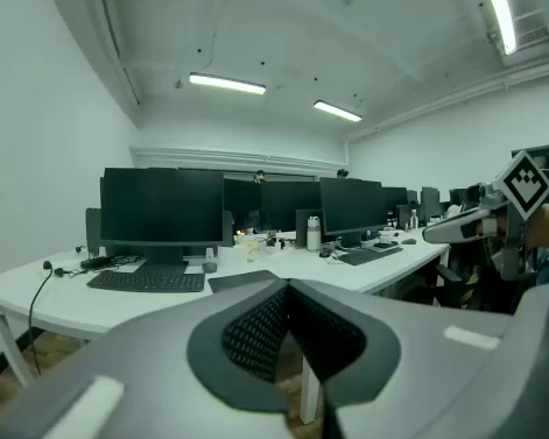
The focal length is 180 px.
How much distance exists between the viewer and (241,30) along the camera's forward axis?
168.4 cm

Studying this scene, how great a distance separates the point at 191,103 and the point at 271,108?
1869 millimetres

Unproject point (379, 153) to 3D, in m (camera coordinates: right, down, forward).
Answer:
(2.588, -1.582, 3.686)

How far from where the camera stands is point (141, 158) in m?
3.003

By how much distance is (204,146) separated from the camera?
3420 mm

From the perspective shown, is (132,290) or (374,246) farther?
(374,246)

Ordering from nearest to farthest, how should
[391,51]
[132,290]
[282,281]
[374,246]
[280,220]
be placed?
[282,281] → [132,290] → [374,246] → [280,220] → [391,51]

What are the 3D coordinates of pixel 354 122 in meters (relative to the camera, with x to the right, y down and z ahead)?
(2.284, -2.703, 4.194)

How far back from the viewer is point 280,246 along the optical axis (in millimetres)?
995

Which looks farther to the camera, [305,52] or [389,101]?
[389,101]

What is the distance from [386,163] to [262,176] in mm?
2926

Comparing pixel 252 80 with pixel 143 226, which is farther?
pixel 252 80

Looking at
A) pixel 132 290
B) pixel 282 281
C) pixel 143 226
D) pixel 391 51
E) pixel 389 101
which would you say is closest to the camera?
pixel 282 281

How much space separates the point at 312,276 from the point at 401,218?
148.9 cm

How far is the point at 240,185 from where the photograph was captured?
4.095 ft

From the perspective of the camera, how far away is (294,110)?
12.357ft

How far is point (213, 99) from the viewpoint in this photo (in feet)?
10.834

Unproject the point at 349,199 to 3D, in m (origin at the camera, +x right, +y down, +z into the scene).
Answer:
(0.442, -0.111, 0.984)

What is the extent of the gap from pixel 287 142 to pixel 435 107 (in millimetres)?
3389

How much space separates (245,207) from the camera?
1304 millimetres

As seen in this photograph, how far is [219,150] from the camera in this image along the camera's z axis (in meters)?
3.398

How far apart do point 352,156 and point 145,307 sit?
513.1 centimetres

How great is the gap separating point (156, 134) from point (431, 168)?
18.842 ft
